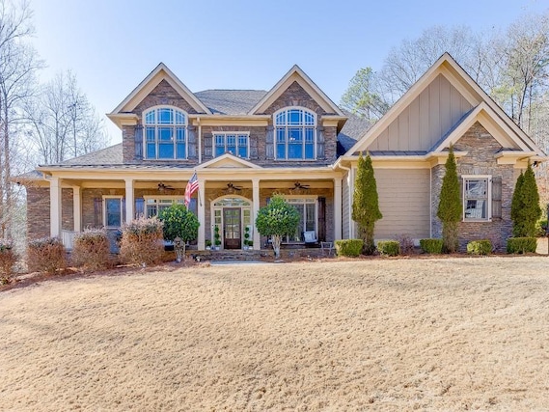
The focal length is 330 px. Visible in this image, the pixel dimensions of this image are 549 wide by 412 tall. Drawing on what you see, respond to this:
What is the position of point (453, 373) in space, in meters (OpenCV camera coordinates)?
(2.01, 1.88, 3.72)

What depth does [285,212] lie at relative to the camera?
11542 mm

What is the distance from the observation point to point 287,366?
4.10 metres

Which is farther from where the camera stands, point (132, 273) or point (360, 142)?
point (360, 142)

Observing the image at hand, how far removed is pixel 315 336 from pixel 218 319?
1634 mm

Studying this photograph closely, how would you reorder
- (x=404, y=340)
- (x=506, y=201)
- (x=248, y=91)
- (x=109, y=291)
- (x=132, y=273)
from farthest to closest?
(x=248, y=91) > (x=506, y=201) > (x=132, y=273) > (x=109, y=291) > (x=404, y=340)

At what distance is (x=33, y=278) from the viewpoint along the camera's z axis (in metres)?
9.47

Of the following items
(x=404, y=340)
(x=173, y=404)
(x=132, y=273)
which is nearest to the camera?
(x=173, y=404)

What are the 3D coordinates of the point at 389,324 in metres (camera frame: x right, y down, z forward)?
(1.69, 1.75, 4.90)

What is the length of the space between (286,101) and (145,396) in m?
12.2

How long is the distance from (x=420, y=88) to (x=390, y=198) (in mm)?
3972

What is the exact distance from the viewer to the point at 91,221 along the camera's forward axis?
14.4 m

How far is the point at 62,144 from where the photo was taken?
2578 centimetres

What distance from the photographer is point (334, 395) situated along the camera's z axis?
3.57 meters

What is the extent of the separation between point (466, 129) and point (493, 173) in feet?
5.54

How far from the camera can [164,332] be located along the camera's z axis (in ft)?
16.7

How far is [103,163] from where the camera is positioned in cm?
1328

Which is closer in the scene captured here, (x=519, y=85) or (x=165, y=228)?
(x=165, y=228)

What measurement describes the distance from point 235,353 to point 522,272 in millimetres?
6473

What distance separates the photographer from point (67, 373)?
14.2 ft

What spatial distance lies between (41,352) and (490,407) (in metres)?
5.71

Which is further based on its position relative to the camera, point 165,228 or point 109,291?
point 165,228

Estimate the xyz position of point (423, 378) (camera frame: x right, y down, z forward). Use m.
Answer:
(1.66, 1.93, 3.71)
